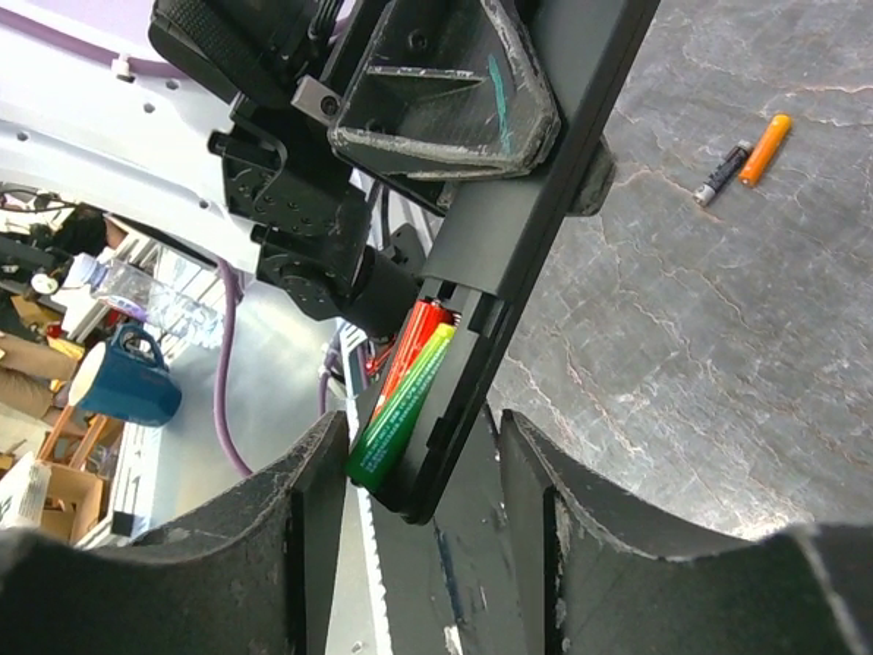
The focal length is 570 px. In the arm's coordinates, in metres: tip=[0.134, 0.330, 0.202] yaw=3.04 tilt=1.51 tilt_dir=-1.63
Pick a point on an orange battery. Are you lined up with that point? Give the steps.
Orange battery: pixel (779, 125)
Going straight down, the gripper lands at: (422, 422)
Error right in the picture ≈ 0.120 m
Error up in the picture ≈ 0.220 m
Picture right, in the arm's axes = (cos(yaw), sin(yaw)) = (cos(3.04), sin(3.04)) = (-0.995, 0.101)
Picture up, in the arm's axes = (-sin(yaw), cos(yaw)) = (-0.101, -0.995)
Move = error right × picture right + error up × picture up = 0.120 × (-0.995, 0.101) + 0.220 × (-0.101, -0.995) = (-0.142, -0.207) m
Goal = tip + move = (0.134, 0.330) + (-0.142, -0.207) = (-0.008, 0.123) m
Length of the move = √((-0.142)² + (-0.207)²) = 0.251 m
Lined up (within 0.02 m)? 0.251 ≥ 0.02, so no
